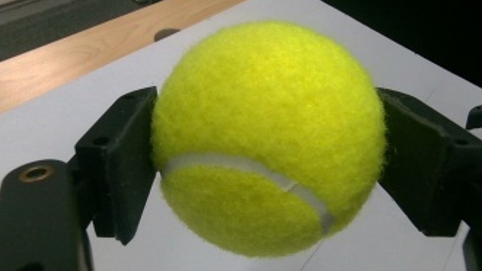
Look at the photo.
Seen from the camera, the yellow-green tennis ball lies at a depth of 0.060 metres.
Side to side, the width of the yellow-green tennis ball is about 0.054 metres.
